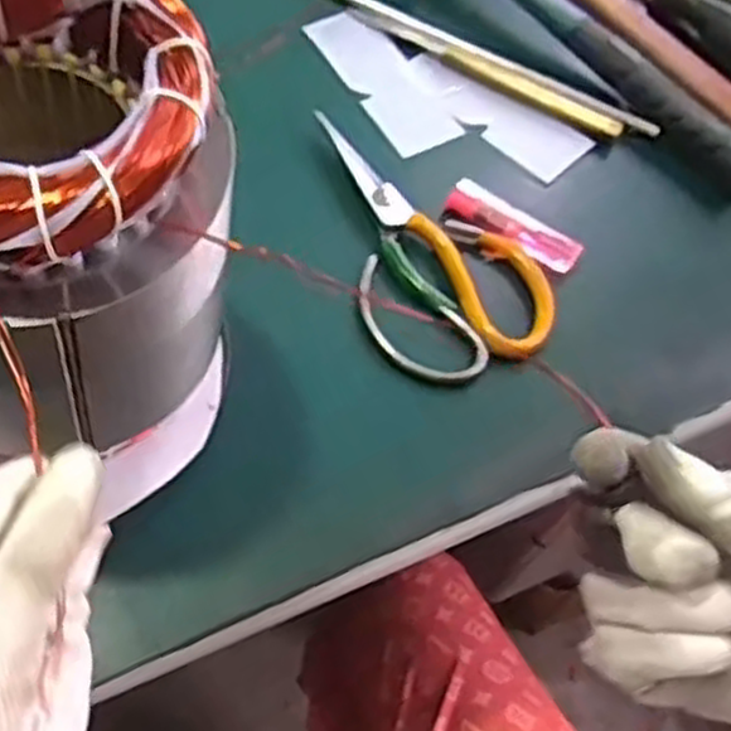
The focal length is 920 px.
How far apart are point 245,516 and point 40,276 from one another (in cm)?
16.6

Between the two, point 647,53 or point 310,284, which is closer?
point 310,284

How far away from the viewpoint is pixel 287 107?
0.579 m

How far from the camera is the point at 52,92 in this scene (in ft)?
1.246

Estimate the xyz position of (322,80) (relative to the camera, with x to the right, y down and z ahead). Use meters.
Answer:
(-0.032, -0.170, 0.607)

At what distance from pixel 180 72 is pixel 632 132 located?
1.205 feet

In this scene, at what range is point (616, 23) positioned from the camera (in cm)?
63.8

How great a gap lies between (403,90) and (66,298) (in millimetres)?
345

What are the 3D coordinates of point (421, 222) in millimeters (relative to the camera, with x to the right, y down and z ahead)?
(26, -75, 546)

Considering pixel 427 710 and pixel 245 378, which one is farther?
pixel 427 710

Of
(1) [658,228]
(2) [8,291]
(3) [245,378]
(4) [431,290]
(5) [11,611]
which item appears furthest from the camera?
(1) [658,228]

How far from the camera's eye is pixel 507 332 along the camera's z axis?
52.0 centimetres

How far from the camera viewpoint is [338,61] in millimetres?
622

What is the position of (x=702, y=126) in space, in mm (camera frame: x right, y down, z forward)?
(187, -131, 609)

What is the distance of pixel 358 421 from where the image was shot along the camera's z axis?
0.483 m

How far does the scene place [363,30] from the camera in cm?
63.5

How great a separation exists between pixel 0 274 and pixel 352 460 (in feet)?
0.691

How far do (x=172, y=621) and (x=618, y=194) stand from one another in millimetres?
367

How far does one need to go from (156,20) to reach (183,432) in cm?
18.6

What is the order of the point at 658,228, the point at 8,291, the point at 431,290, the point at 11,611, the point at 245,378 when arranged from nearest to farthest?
the point at 11,611, the point at 8,291, the point at 245,378, the point at 431,290, the point at 658,228

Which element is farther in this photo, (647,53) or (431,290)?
(647,53)

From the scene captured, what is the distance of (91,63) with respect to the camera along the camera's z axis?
0.367 metres

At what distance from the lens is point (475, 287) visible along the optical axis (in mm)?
532
